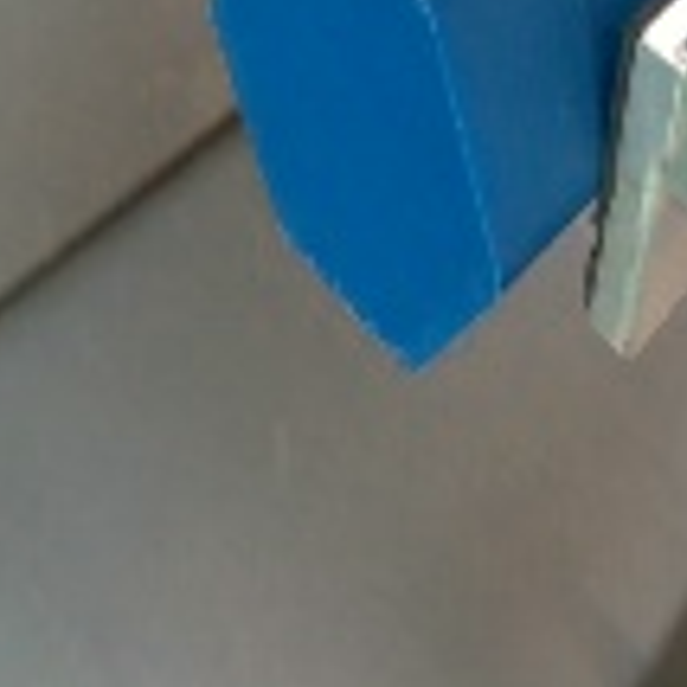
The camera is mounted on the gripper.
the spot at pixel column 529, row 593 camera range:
0.290m.
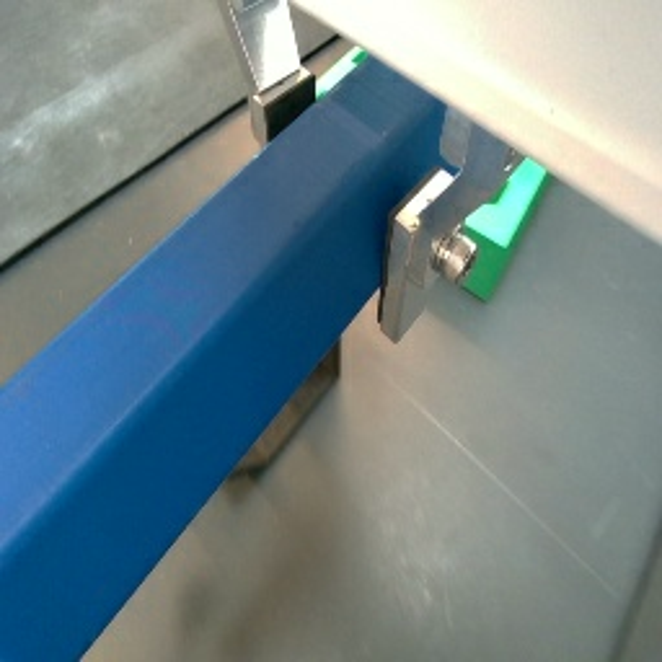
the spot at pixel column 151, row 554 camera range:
0.095m.
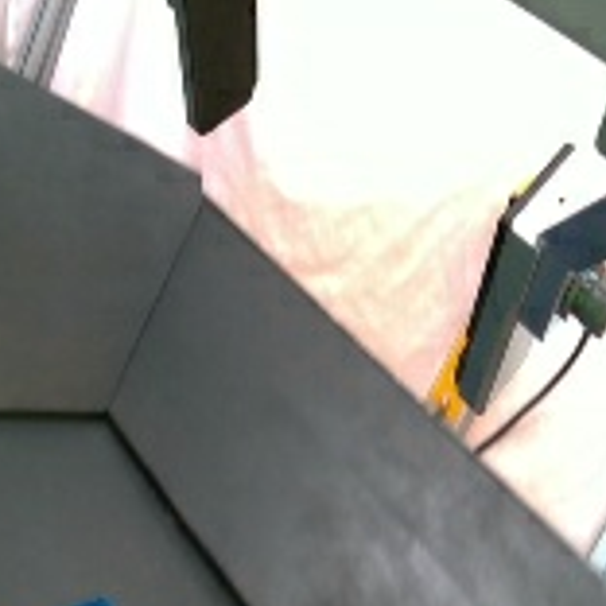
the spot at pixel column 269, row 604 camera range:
0.434m.
